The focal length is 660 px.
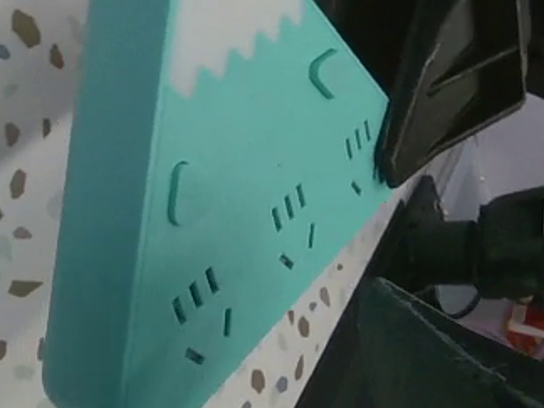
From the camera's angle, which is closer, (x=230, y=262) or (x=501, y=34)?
(x=230, y=262)

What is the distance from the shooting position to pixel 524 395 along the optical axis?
0.280 ft

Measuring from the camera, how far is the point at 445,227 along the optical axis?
65.0 centimetres

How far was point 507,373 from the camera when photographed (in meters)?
0.093

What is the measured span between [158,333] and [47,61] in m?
0.203

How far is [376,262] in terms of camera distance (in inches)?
24.67

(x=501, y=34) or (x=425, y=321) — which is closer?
(x=425, y=321)

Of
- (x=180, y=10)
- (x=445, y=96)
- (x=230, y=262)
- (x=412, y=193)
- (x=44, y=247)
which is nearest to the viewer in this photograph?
(x=180, y=10)

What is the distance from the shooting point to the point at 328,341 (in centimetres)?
53.8

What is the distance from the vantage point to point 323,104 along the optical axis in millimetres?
201

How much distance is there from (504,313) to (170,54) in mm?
846

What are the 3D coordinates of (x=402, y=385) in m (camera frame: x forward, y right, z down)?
(0.121, 0.023, 0.032)

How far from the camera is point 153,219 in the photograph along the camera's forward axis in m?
0.145

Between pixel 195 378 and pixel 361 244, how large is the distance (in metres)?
0.452

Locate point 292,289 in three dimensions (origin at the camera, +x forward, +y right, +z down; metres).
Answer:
(0.194, 0.006, 0.025)

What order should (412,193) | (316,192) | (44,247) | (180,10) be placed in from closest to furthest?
(180,10)
(316,192)
(44,247)
(412,193)

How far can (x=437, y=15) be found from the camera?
229 mm

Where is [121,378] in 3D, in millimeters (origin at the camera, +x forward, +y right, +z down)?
(143, -33, 39)

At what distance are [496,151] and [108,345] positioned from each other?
0.835 metres

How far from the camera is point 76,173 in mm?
148

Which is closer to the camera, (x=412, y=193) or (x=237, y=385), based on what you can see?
(x=237, y=385)

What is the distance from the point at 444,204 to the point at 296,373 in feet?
1.184

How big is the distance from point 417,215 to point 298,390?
26.9cm
